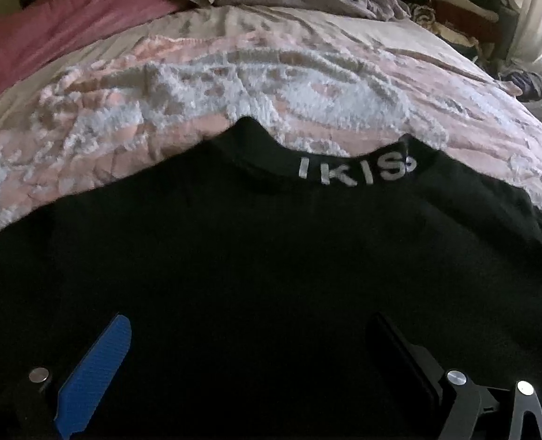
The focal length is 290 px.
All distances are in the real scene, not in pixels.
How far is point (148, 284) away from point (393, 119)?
0.25 m

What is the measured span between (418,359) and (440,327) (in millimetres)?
53

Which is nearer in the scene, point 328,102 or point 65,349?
point 65,349

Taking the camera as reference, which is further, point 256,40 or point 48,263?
point 256,40

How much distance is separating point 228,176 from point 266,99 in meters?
0.10

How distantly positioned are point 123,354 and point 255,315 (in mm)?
55

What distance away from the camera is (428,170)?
18.1 cm

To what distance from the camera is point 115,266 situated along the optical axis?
117 mm

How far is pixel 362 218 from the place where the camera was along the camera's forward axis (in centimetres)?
15.0

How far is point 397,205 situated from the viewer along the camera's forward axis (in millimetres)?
158

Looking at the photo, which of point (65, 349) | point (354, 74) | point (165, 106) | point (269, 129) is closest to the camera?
point (65, 349)

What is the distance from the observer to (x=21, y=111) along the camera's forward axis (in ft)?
0.84

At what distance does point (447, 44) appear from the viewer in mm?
640

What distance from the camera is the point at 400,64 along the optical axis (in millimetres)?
385

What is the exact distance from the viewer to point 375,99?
268mm

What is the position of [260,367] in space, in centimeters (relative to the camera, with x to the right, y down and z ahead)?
(-0.3, 5.6, 9.9)

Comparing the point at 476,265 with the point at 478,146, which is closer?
the point at 476,265

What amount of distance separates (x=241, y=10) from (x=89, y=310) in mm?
723

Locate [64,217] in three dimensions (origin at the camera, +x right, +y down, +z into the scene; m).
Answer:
(-0.111, -0.003, 0.128)

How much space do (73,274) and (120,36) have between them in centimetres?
58.4

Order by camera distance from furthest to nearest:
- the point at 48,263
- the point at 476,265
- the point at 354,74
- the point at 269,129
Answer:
the point at 354,74 → the point at 269,129 → the point at 476,265 → the point at 48,263

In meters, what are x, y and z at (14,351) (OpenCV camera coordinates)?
(-0.116, 0.059, 0.082)

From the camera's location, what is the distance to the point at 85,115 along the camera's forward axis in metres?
0.22
